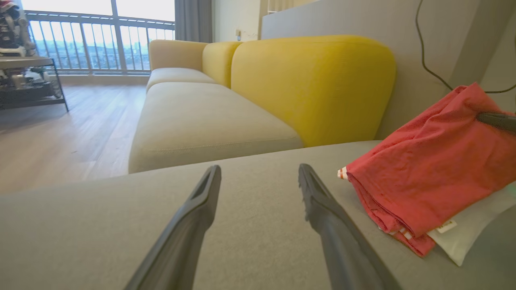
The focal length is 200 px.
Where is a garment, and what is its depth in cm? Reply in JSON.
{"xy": [435, 161], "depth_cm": 25.3}
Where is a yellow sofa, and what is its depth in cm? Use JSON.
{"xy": [315, 81], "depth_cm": 70.4}
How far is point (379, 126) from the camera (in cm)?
81.0
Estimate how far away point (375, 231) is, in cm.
26.3
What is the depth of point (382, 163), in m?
0.28
